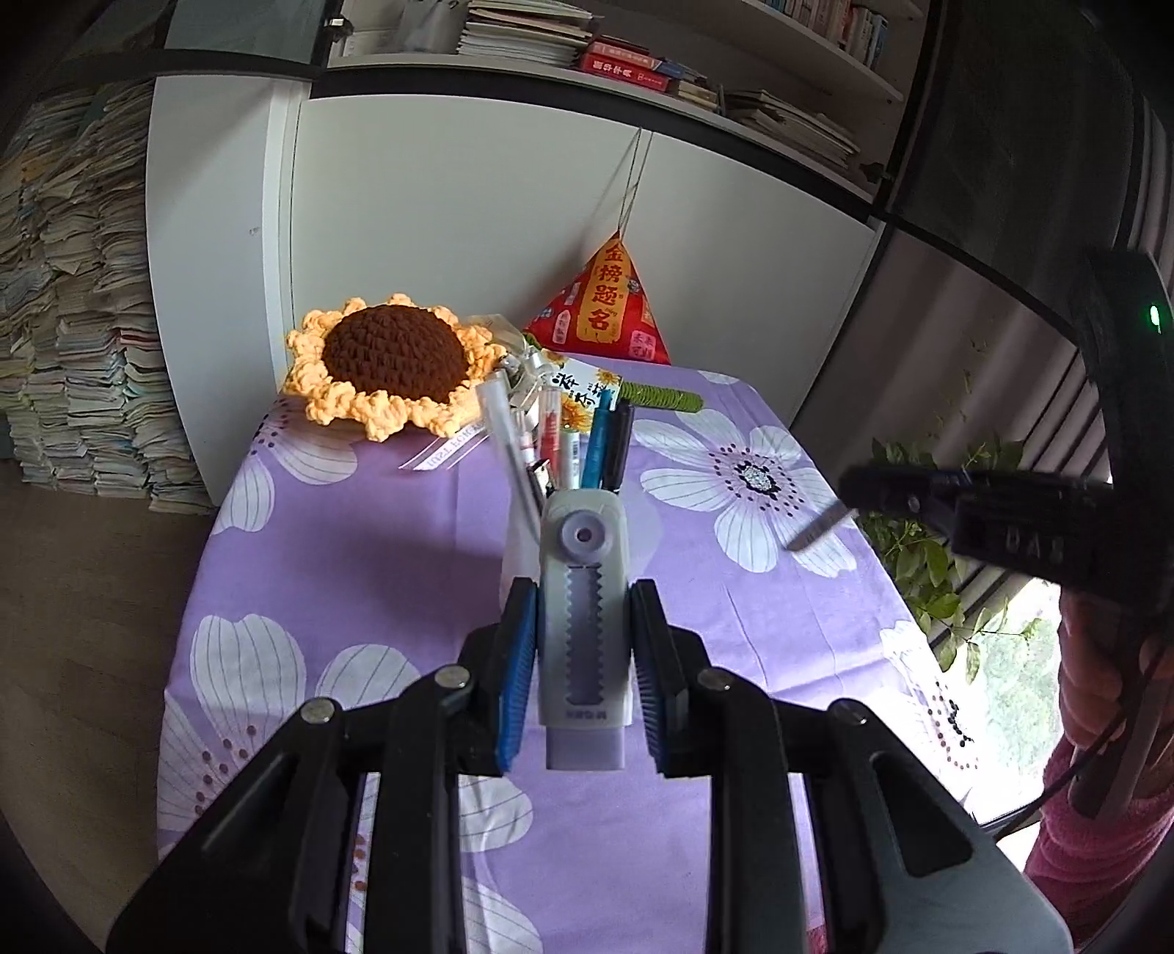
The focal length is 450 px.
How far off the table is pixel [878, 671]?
Its height is 0 millimetres.
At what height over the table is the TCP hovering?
The tips are 136 millimetres up.
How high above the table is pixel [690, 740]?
It's 175 millimetres up.
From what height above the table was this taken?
It's 246 millimetres up.
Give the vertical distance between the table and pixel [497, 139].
It's 243 millimetres up.
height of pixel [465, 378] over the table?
Its height is 36 millimetres.
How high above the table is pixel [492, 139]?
Its height is 242 millimetres.
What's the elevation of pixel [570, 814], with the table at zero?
It's 0 millimetres up.
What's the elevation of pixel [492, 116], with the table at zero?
It's 278 millimetres up.
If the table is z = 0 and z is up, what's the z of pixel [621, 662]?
It's 146 millimetres up.
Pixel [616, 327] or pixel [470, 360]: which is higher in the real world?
Pixel [470, 360] is higher.
